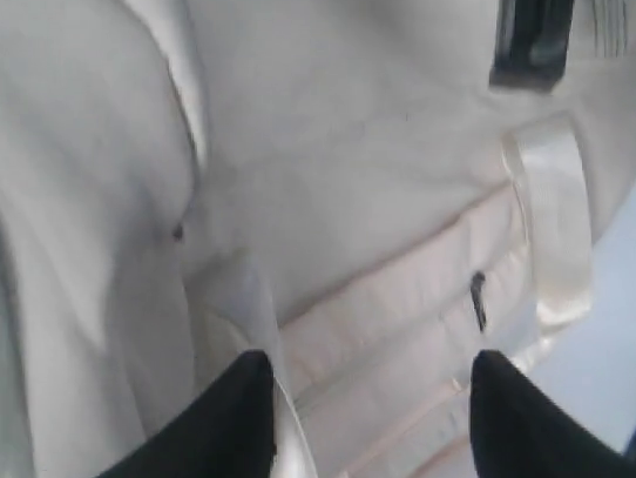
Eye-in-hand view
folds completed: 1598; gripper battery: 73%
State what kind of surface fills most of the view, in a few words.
Pale, creased fabric-like material
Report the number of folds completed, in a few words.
1598 folds
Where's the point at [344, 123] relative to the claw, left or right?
left
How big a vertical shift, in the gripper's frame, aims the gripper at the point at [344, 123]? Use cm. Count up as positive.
+2.3
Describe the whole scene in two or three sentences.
A slightly blurry close-up shows pale, folded fabric-like material filling most of the view. A shiny light-coloured strip and a small dark piece are on the right, with another dark object at the top. Two black gripper fingers reach in from the bottom edge.
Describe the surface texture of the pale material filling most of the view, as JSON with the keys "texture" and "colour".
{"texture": "soft, with folds and creases", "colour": "off-white or light grey"}
